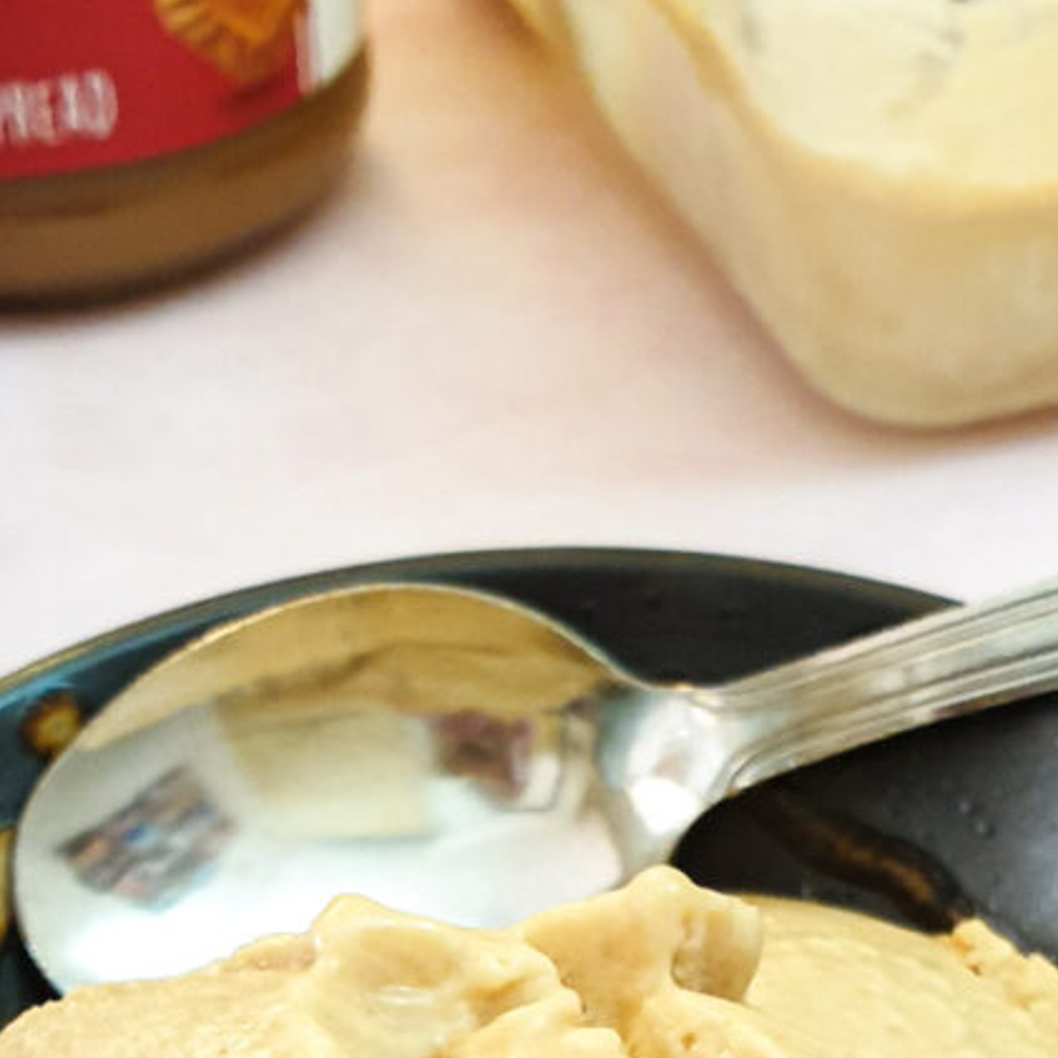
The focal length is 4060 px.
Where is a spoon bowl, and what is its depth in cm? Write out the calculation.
Pixel: (332, 782)
Opposite edges: (13, 860), (657, 699)
Apparent size = sqrt((657 - 13)^2 + (860 - 699)^2) = 664 px
Real size ≈ 5.4 cm
Depth = focal length * real size / apparent size = 4060 * 5.4 / 664 = 33.0 cm
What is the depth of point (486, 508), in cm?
42.0
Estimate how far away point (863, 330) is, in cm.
40.2
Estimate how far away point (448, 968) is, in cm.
28.3
